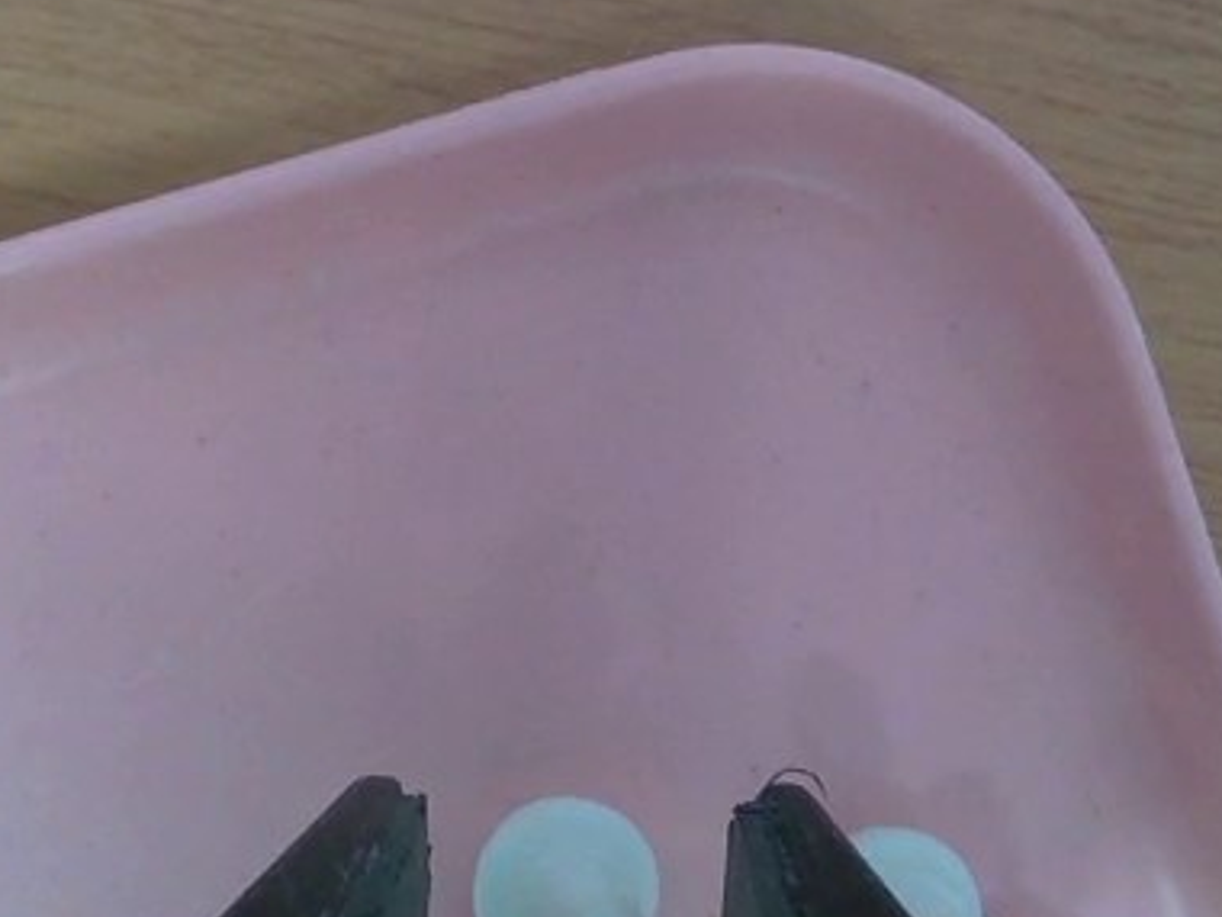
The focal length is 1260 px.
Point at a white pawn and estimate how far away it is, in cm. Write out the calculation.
Location: (564, 876)
Endpoints: (477, 912), (657, 912)
Size in the image = 657 - 477 = 180 px
True size ≈ 1.5 cm
Distance = focal length * true size / size in the image = 1260 * 1.5 / 180 = 10.5 cm
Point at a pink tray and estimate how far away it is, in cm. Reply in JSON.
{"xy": [664, 429], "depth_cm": 11.5}
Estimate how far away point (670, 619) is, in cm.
11.4
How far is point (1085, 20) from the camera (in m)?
0.127
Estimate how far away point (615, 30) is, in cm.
12.0
